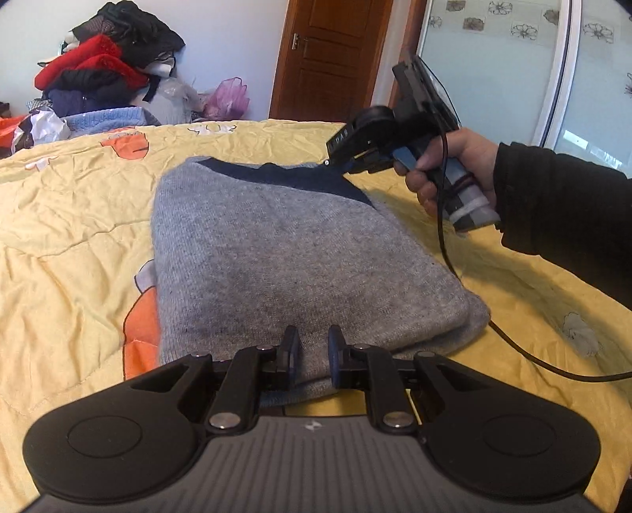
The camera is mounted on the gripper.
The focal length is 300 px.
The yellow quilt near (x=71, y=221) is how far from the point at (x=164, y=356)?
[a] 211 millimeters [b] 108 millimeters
a

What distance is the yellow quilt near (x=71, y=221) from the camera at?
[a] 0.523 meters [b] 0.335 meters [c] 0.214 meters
c

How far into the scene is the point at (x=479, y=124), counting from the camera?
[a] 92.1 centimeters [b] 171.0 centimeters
a

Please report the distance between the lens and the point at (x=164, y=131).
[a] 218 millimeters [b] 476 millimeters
b

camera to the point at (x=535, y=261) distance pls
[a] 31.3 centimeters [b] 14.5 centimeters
a

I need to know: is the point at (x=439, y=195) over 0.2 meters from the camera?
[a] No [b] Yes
b

